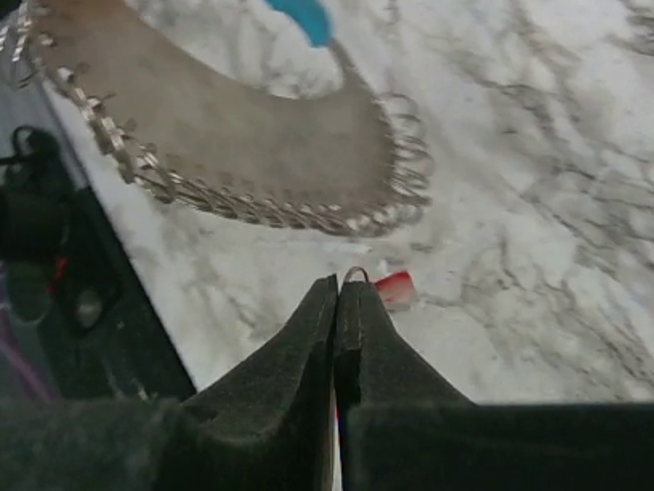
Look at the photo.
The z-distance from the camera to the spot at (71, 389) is 55.4 cm.
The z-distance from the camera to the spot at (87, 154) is 56.6 cm.
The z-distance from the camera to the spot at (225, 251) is 46.5 cm.
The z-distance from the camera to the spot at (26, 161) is 59.7 cm.
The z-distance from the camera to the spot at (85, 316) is 54.5 cm.
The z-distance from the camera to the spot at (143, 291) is 51.5 cm.
